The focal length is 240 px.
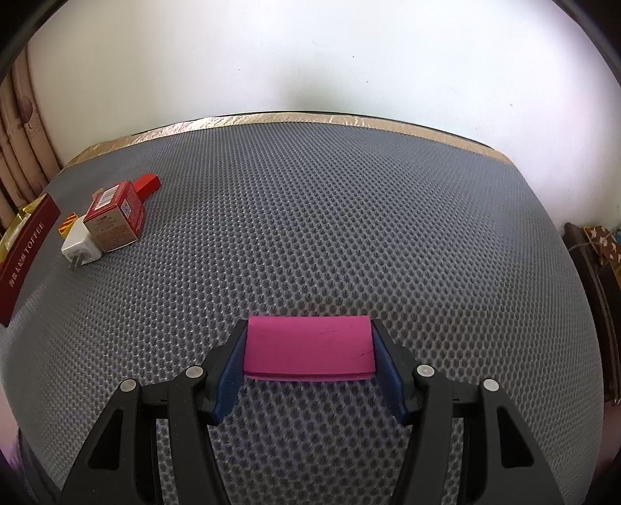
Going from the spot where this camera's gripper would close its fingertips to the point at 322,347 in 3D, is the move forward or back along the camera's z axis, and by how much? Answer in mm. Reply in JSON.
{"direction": "back", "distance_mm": 33}

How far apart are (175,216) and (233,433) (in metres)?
0.18

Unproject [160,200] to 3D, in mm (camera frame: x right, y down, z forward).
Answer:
(-152, -66, 207)

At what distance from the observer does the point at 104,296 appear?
141 mm

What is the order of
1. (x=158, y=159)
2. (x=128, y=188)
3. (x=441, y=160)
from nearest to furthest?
1. (x=128, y=188)
2. (x=441, y=160)
3. (x=158, y=159)

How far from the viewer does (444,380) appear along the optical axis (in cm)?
6.6

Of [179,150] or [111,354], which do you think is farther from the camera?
[179,150]

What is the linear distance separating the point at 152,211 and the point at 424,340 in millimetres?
252

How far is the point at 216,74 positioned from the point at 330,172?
1.093ft

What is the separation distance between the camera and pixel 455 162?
0.771 ft

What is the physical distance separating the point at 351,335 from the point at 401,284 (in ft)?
0.20

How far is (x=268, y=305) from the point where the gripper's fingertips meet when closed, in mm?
28

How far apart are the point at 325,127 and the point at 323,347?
0.946 feet

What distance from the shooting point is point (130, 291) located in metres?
0.14

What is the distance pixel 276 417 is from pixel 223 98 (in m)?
0.48

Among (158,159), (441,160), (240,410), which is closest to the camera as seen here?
(240,410)

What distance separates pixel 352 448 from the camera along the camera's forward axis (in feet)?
0.29

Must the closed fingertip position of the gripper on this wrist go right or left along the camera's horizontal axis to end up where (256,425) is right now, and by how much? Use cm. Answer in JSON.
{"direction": "left", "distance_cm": 2.6}

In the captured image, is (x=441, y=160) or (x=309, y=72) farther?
(x=309, y=72)

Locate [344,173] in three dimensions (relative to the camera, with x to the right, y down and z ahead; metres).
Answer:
(0.034, -0.086, 0.215)

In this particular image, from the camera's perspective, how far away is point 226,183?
215 mm

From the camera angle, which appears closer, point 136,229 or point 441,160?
point 136,229

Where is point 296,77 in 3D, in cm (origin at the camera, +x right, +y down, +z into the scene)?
(-1.9, -31.0, 31.0)

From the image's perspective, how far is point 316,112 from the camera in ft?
1.16

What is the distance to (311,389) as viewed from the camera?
0.11 meters

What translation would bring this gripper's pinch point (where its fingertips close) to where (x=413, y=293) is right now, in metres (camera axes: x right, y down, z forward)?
(0.063, -0.019, 0.007)

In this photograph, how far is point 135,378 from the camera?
4.16 inches
